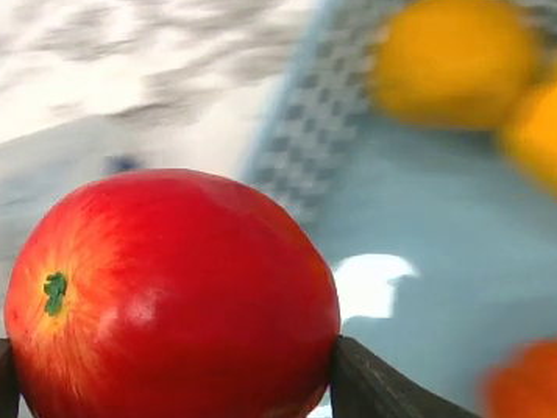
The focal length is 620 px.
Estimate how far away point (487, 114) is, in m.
0.23
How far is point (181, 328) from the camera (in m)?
0.11
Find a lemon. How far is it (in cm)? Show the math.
Pixel: (457, 53)
Edges: (385, 37), (527, 86)
Span in the image = √((527 - 385)² + (86 - 37)²) = 150 px
Real span ≈ 5.7 cm
Depth = focal length × real span / span in the image = 620 × 5.7 / 150 = 23.6 cm
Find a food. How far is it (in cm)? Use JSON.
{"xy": [173, 303], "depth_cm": 11.4}
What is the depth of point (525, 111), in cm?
22.7
